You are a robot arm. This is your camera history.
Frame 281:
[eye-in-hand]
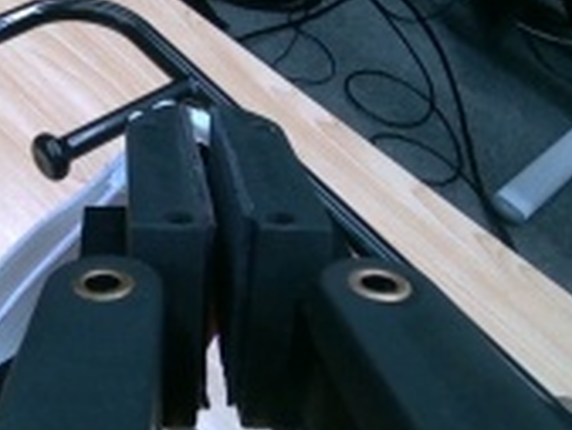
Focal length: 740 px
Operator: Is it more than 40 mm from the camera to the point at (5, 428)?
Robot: Yes
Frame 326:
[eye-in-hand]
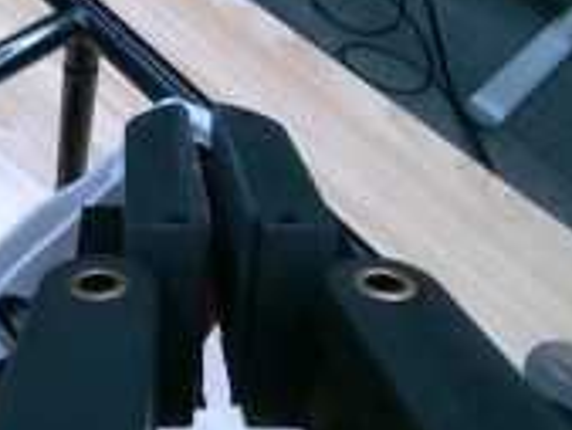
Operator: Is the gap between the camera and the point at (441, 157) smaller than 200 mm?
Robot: No
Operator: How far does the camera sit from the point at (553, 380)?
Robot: Its depth is about 367 mm.
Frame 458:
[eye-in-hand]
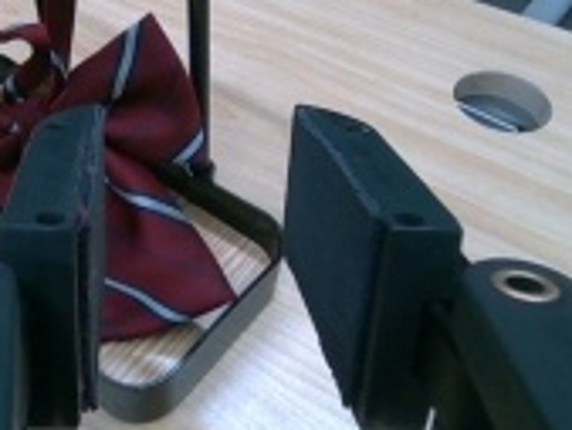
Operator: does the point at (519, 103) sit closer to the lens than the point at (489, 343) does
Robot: No
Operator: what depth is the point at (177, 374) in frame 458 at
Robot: I'd estimate 261 mm.
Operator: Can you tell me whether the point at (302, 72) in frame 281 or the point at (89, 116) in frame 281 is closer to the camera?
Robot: Pretty sure it's the point at (89, 116) in frame 281.
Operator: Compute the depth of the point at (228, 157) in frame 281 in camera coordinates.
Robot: The depth is 92 mm.
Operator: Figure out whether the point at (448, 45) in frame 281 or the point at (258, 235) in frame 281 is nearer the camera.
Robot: It's the point at (258, 235) in frame 281.
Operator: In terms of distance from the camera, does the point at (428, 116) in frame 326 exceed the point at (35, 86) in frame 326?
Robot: Yes
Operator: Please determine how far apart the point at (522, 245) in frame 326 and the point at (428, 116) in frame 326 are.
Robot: Roughly 997 mm.
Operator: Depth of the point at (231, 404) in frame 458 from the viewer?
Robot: The depth is 287 mm.
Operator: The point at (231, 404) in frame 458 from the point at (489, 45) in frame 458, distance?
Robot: Roughly 273 mm in a straight line.
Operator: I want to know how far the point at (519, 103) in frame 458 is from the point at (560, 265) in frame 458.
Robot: About 123 mm.
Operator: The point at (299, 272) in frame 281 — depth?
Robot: The depth is 79 mm.
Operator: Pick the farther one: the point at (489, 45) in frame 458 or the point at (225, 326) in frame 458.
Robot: The point at (489, 45) in frame 458 is the farther one.
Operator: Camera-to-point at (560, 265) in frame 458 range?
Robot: 350 mm, roughly.
